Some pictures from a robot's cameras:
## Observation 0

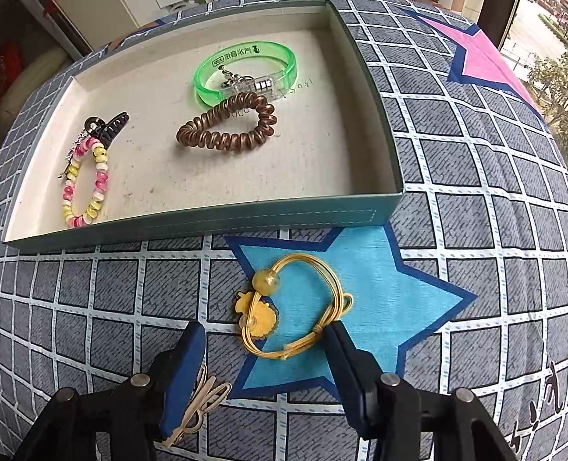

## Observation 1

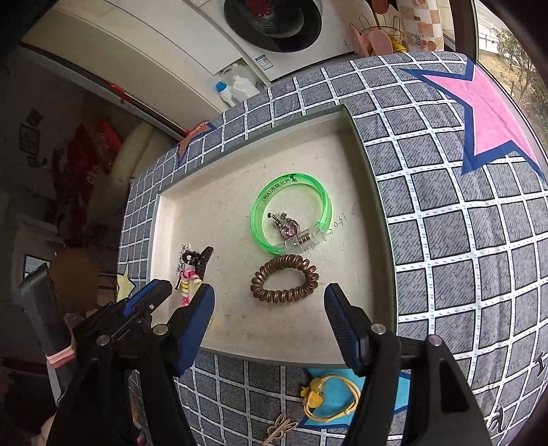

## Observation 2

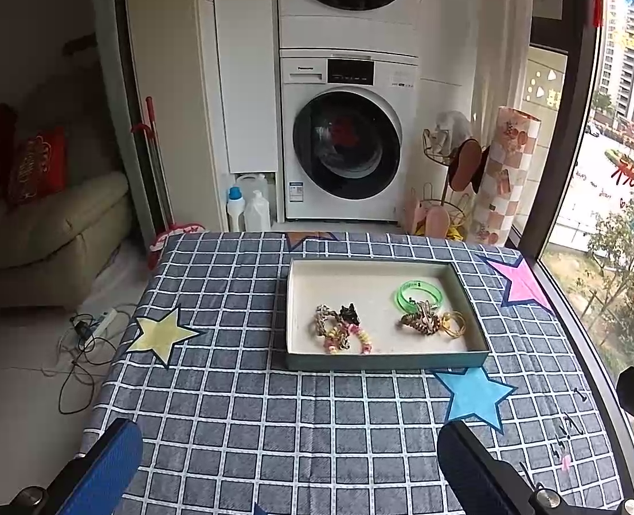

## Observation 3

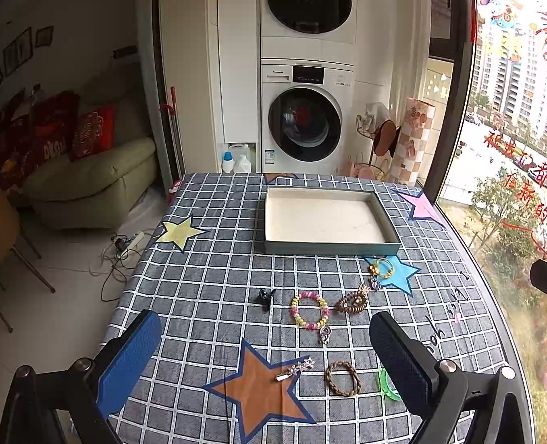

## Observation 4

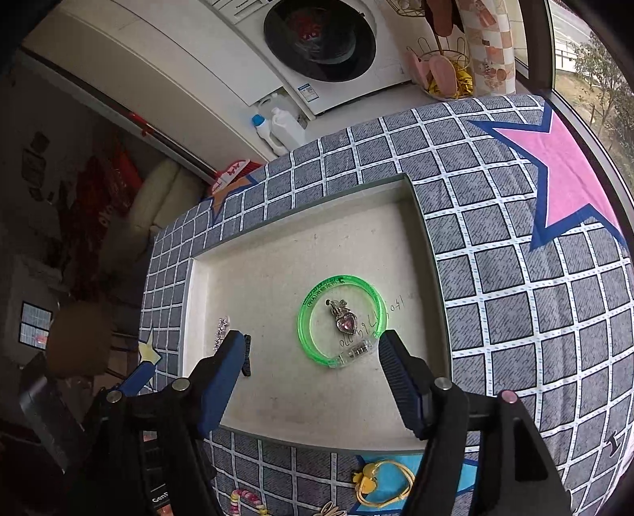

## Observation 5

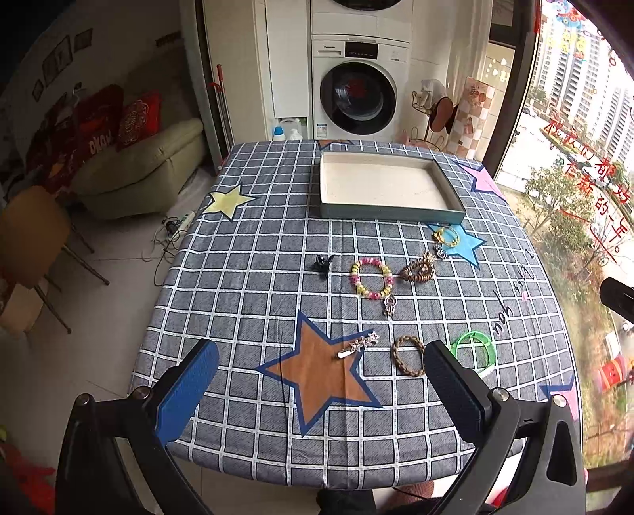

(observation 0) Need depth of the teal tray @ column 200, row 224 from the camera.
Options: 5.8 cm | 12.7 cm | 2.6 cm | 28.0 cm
12.7 cm
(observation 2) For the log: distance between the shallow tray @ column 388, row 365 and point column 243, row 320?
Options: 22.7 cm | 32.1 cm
22.7 cm
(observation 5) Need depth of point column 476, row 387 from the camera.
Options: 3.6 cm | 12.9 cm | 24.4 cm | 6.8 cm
6.8 cm
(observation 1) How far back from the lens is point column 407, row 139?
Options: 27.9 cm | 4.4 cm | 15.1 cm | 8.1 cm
15.1 cm
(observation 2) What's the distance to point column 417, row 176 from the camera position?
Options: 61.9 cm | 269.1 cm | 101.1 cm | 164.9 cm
164.9 cm
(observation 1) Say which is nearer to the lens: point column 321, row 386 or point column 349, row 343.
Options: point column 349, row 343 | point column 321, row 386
point column 349, row 343
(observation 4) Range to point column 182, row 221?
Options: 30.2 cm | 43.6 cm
43.6 cm
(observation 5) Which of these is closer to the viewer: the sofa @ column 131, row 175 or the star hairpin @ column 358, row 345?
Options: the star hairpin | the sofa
the star hairpin
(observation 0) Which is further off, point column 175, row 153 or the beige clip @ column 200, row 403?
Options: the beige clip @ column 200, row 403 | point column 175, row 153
point column 175, row 153
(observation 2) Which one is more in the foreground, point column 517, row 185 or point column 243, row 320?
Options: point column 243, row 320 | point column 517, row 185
point column 243, row 320
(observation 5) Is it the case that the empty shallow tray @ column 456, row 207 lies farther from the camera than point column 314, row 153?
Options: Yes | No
No
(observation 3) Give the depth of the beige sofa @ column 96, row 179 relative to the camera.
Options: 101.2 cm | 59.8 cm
101.2 cm
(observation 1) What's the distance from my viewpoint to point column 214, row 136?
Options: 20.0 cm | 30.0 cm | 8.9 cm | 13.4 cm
30.0 cm
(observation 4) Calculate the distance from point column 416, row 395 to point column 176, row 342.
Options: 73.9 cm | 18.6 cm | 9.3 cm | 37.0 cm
37.0 cm
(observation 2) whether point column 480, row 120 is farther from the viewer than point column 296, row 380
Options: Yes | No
Yes
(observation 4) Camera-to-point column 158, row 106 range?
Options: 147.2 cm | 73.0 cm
73.0 cm
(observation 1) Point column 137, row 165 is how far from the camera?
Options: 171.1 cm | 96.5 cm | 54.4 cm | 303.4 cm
96.5 cm
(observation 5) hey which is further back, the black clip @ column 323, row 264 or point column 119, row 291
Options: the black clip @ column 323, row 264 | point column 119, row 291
point column 119, row 291
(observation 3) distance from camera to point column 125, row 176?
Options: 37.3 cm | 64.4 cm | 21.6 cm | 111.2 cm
111.2 cm
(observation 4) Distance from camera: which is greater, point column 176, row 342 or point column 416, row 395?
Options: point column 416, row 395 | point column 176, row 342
point column 176, row 342
